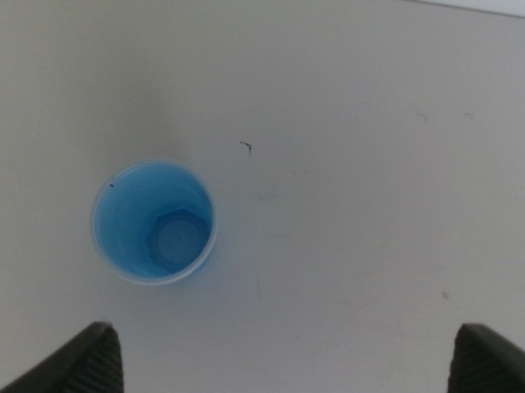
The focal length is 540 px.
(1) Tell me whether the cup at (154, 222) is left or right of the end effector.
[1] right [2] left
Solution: [2]
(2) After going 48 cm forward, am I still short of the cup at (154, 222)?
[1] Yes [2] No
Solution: [2]
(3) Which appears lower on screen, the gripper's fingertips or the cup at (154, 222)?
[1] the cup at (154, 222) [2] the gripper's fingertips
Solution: [2]
